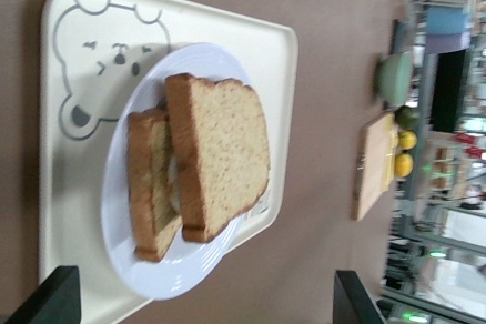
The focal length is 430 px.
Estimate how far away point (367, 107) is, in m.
1.01
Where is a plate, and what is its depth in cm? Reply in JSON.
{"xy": [189, 263], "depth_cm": 40.1}
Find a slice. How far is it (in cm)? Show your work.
Location: (218, 124)
Endpoints: (212, 82), (229, 222)
Apparent span = sqrt((229 - 212)^2 + (222 - 82)^2) = 141 px
Actual span: about 10.6 cm
Distance from the camera = focal length * actual span / apparent span = 430 * 10.6 / 141 = 32.3 cm
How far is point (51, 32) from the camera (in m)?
0.27
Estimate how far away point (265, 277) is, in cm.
63.7
